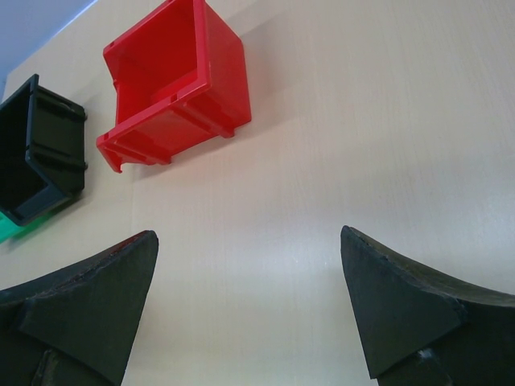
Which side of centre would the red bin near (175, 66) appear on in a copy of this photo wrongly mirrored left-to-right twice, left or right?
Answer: left
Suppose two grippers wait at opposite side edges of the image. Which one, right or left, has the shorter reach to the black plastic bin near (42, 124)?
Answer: left
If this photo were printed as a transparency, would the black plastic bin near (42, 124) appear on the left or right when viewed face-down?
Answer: right
